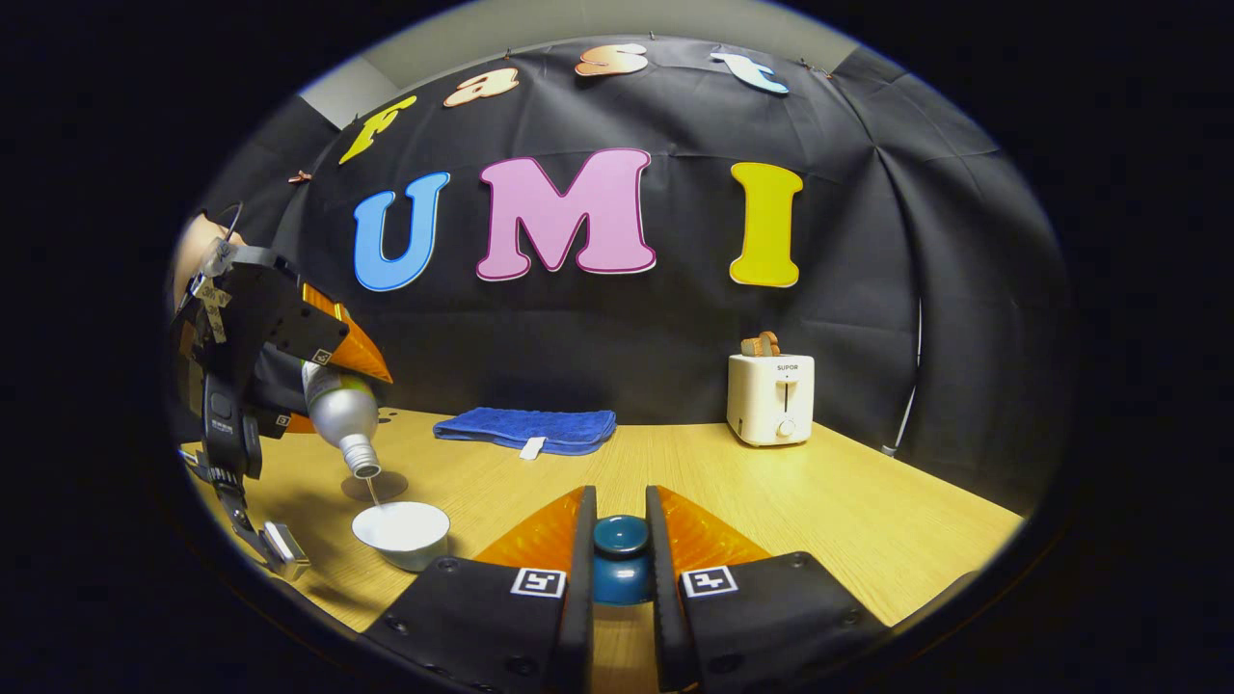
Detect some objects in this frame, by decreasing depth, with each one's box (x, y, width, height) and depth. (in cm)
1. blue letter U: [354, 172, 95, 120]; 57.3 cm
2. blue towel: [434, 408, 181, 47]; 55.2 cm
3. pink letter M: [477, 148, 179, 133]; 54.6 cm
4. white toaster: [727, 354, 88, 92]; 44.5 cm

